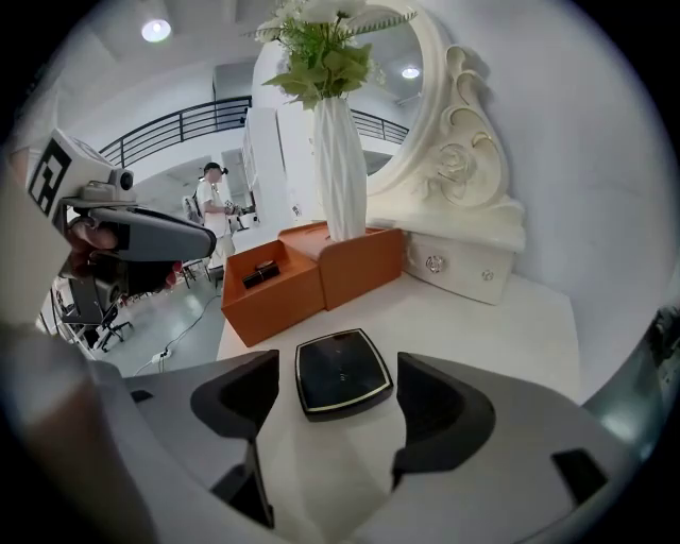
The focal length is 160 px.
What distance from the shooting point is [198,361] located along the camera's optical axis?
3.321 feet

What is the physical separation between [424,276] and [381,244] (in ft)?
0.281

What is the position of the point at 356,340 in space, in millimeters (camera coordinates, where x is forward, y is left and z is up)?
(132, -17, -56)

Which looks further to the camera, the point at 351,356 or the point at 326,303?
the point at 326,303

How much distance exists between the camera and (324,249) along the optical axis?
176mm

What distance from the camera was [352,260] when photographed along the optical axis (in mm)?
198

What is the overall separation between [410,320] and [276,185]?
1.578 metres

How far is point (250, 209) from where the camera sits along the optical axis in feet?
7.818

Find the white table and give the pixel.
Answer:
(498,319)

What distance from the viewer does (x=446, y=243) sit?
18.1 centimetres

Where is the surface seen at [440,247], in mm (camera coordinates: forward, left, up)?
(191, -139, 38)

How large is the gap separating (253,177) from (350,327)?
195.1 cm

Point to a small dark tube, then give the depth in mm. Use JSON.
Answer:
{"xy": [261, 275], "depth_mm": 296}

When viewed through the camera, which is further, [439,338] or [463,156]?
[463,156]

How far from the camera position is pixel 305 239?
0.981ft

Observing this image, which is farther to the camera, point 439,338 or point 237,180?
point 237,180

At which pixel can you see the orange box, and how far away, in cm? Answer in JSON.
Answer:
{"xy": [277, 303], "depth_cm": 16.2}

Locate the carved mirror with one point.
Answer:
(457, 139)

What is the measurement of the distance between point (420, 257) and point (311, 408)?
0.228m

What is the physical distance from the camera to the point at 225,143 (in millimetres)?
2217

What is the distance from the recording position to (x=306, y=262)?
222 mm
